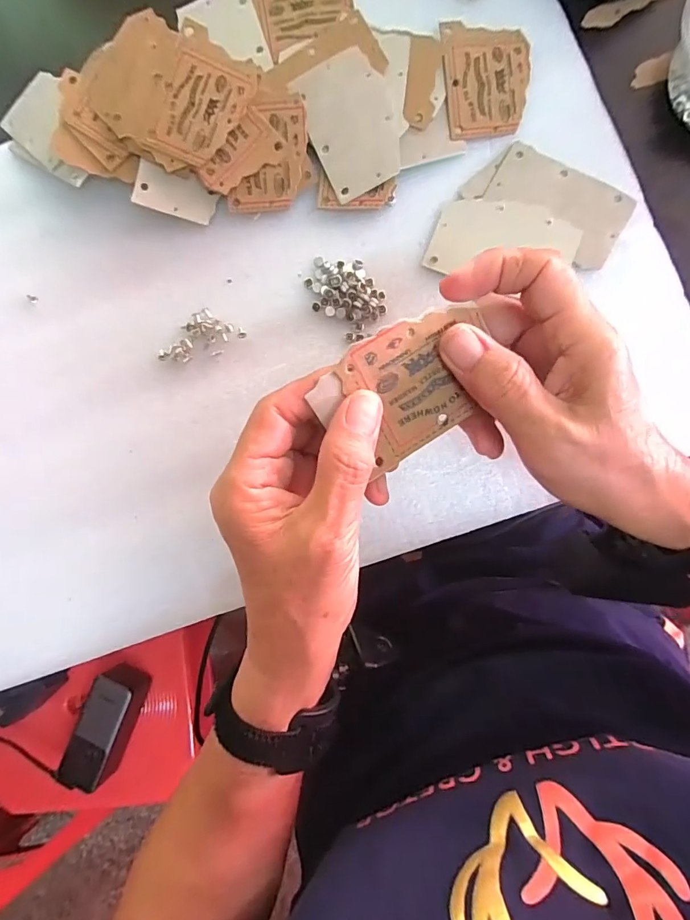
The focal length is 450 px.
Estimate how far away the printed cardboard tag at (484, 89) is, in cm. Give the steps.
Opposite edges: (483, 28), (483, 139)
Real size: about 7.1 cm
Apparent size = 139 - 28 = 111 px
Depth = focal length * real size / apparent size = 450 * 7.1 / 111 = 28.8 cm
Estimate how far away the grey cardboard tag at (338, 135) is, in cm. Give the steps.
Opposite edges: (324, 60), (383, 183)
Real size: about 8.7 cm
Apparent size = sqrt((383 - 324)^2 + (183 - 60)^2) = 136 px
Depth = focal length * real size / apparent size = 450 * 8.7 / 136 = 28.8 cm
